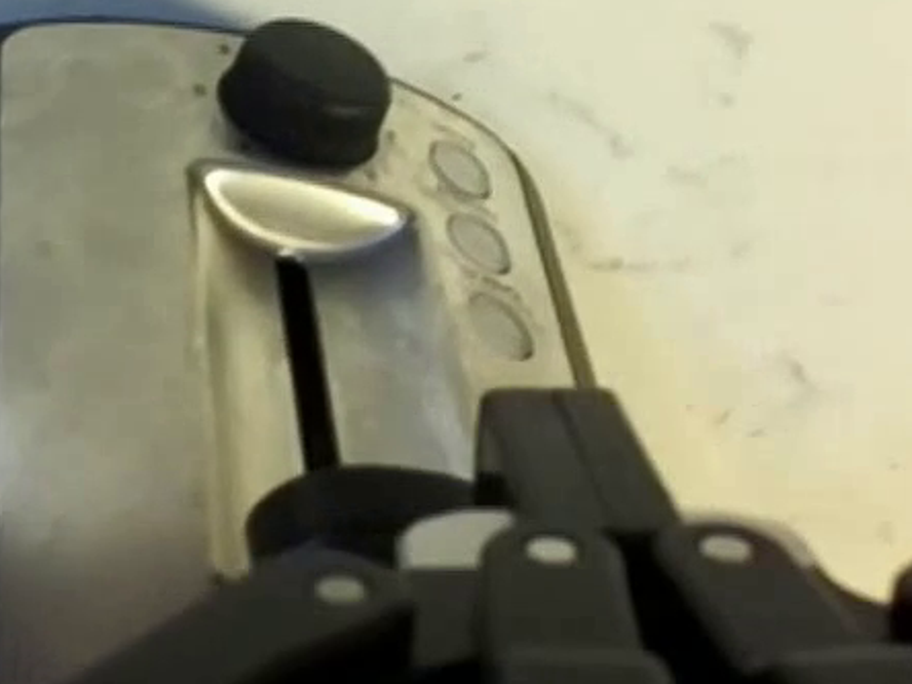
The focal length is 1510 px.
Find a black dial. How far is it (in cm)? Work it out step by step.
Position in the image: (305, 91)
Edge pixels: (235, 57), (379, 129)
Size in the image = sqrt((379 - 235)^2 + (129 - 57)^2) = 161 px
Actual size ≈ 2.7 cm
Distance = focal length * actual size / size in the image = 1510 * 2.7 / 161 = 25.3 cm
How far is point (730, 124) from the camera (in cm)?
33.8
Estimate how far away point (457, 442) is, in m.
0.211
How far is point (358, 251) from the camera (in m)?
0.244
